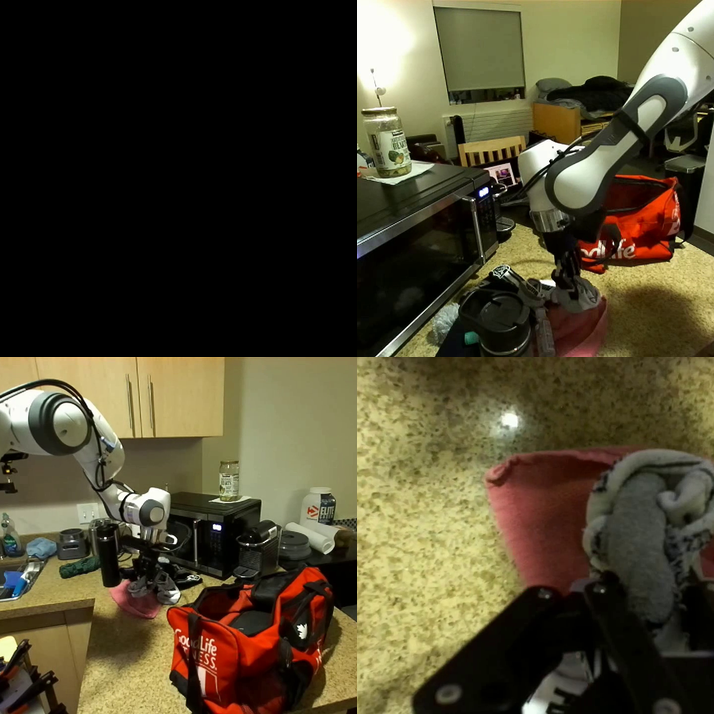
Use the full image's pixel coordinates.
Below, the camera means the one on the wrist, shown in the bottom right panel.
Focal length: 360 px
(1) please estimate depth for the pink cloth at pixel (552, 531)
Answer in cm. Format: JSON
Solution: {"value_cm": 23}
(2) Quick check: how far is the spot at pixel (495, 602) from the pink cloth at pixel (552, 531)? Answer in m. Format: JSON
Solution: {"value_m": 0.06}
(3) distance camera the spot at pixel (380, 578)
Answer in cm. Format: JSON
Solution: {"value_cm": 25}
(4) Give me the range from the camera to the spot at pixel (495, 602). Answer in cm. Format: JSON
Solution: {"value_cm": 24}
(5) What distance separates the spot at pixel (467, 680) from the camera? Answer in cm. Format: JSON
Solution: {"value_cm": 9}
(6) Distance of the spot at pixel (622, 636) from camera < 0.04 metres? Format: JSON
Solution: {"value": false}
